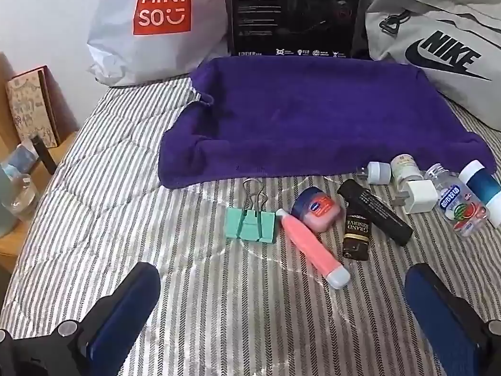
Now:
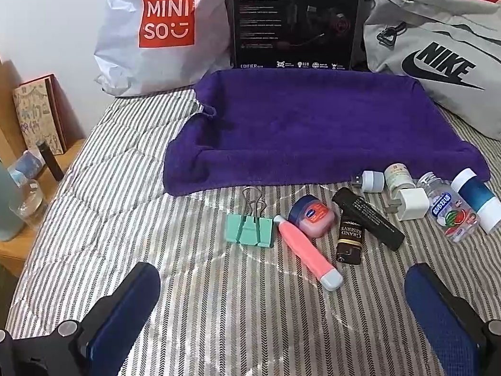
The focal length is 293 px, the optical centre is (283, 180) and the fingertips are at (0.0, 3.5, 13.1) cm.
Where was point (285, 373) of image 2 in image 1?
out of view
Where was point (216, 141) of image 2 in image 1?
[214, 131]
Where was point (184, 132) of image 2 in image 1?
[180, 121]
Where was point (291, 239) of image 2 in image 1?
[295, 234]
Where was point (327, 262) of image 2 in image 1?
[333, 258]
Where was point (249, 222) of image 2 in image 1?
[250, 216]
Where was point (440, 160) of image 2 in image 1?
[447, 151]
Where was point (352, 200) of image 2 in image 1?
[358, 192]
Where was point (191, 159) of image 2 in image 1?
[188, 150]
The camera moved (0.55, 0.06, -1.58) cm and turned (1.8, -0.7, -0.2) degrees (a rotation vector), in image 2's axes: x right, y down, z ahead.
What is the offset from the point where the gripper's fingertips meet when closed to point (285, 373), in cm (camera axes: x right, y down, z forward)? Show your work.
In image 1: out of view, so can't triangulate
Estimated depth ≈ 18.1 cm
Right of the camera ≈ 0.1 cm
Down from the camera ≈ 14.1 cm
From the fingertips = (right, down, depth) - fingertips = (0.1, 14.1, 18.1) - (0.0, 3.5, 13.1) = (0.1, 10.6, 5.0) cm
Between the fingers? no
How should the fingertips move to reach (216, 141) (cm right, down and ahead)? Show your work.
In image 1: (214, 131)
Lens distortion: small
With the camera's turn undone = (214, 131) rotated by (-1.8, 0.7, 0.2) degrees = (218, 140)
Shift in x = 218 - 216 = 2 px, too small to triangulate
Estimated depth ≈ 34.8 cm
Right of the camera ≈ -8.2 cm
Down from the camera ≈ -4.7 cm
From the fingertips = (right, down, depth) - fingertips = (-8.2, -4.7, 34.8) - (0.0, 3.5, 13.1) = (-8.2, -8.2, 21.7) cm
Between the fingers? no
